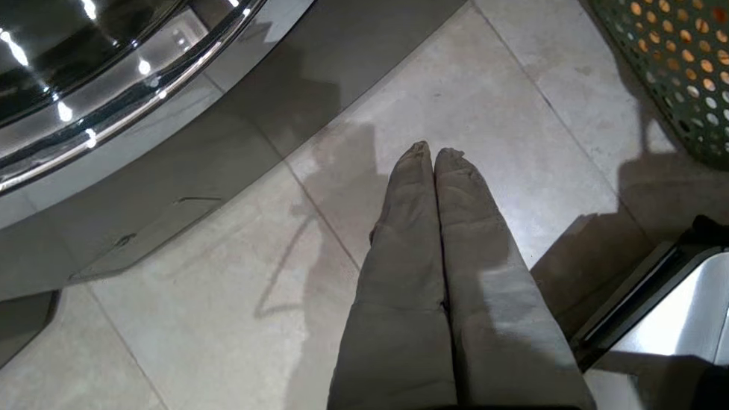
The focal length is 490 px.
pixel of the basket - (701, 72)
